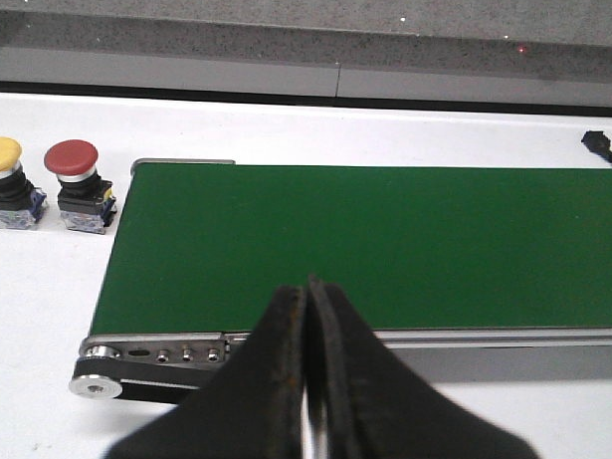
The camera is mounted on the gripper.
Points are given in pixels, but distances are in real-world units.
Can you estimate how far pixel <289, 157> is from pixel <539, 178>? 0.24 m
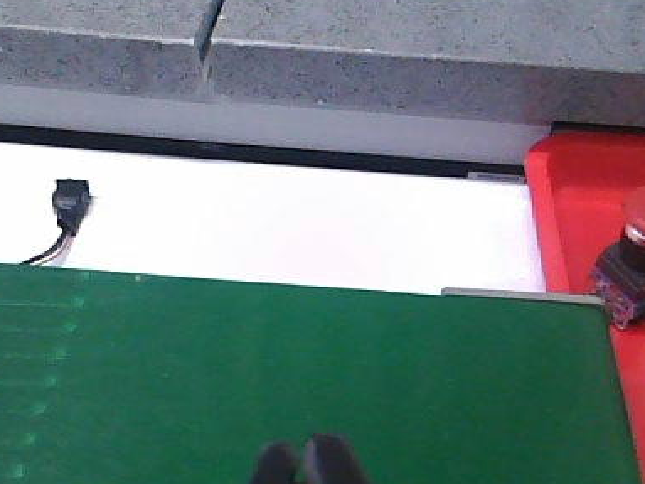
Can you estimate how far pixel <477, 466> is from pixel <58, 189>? 0.32 m
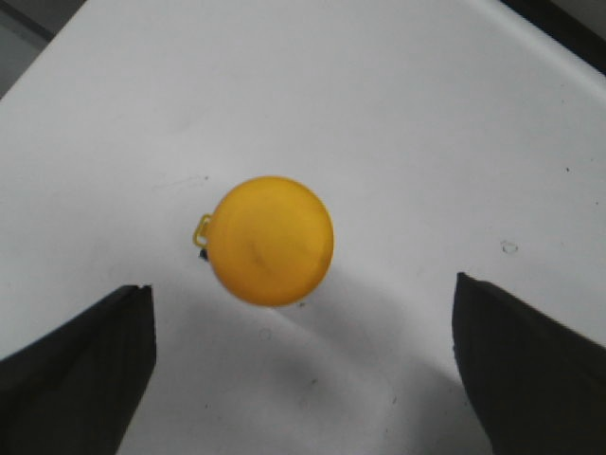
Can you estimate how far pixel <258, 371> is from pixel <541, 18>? 0.24 m
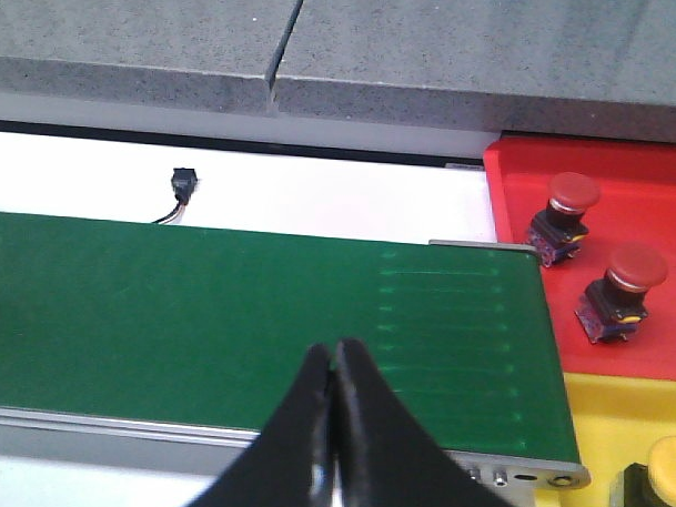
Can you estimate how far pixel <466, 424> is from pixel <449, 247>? 0.13 m
